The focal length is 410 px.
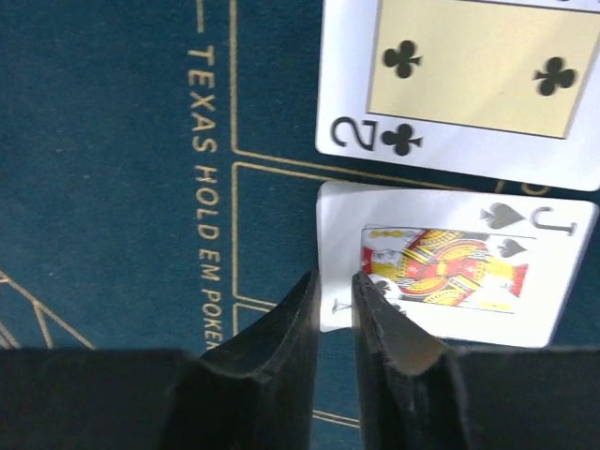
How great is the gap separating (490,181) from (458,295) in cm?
4.6

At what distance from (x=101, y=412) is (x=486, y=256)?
13.0 centimetres

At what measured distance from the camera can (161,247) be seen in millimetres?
169

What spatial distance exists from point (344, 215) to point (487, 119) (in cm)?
5.5

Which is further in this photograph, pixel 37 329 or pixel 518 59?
pixel 37 329

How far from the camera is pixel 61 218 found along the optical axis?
17.5 cm

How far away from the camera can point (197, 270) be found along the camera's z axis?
171 millimetres

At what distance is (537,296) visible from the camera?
13.7 cm

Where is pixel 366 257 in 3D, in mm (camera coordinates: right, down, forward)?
(25, 12, 147)

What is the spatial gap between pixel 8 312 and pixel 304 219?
0.17 m

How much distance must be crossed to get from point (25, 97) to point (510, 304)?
0.617ft

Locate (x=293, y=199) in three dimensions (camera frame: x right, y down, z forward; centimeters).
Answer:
(-0.2, -0.9, 14.3)

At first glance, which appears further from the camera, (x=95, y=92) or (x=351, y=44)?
(x=95, y=92)

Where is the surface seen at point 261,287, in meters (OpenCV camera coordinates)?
(-0.015, 0.025, 0.166)

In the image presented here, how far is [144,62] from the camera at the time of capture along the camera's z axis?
0.437ft

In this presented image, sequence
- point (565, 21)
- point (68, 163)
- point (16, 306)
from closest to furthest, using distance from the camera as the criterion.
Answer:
point (565, 21), point (68, 163), point (16, 306)

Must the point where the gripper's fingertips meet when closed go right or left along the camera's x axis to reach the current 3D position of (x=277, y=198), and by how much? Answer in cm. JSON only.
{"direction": "left", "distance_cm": 2.1}

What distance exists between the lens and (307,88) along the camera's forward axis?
12.4cm

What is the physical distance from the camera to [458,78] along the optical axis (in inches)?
4.37

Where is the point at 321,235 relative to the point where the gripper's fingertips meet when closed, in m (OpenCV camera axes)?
(-0.005, -0.016, -0.001)

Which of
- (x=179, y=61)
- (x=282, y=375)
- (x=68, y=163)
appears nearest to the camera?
(x=282, y=375)

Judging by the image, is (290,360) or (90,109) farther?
(90,109)

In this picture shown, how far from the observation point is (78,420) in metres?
0.03

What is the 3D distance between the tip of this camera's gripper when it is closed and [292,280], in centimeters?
2.0

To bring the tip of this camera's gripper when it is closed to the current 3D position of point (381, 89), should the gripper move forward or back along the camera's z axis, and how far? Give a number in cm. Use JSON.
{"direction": "back", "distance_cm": 3.0}

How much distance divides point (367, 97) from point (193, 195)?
0.239ft

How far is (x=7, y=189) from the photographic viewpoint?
17.5cm
